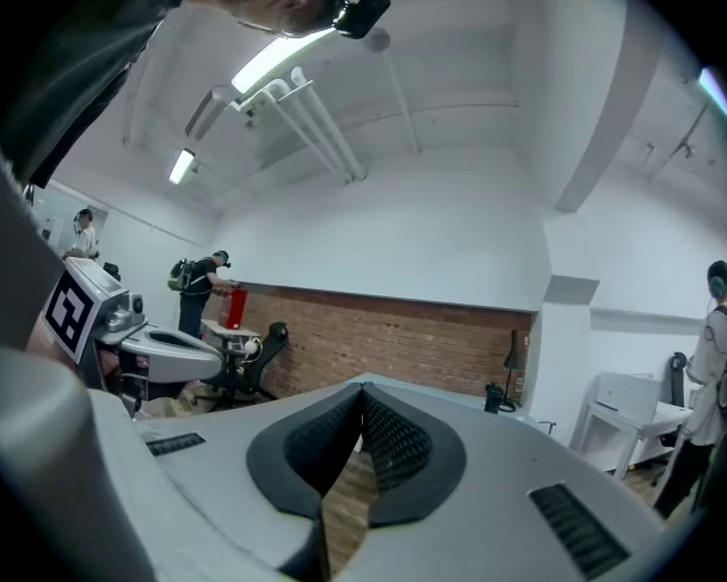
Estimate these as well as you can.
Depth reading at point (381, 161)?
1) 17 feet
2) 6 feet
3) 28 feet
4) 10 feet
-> 2
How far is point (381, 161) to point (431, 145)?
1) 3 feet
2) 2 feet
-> 2
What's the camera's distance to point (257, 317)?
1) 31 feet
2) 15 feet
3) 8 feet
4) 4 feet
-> 3
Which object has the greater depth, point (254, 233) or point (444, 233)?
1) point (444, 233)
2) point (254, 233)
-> 2
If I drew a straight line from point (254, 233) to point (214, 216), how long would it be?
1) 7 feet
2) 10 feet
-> 1
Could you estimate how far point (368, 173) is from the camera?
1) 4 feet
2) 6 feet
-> 2
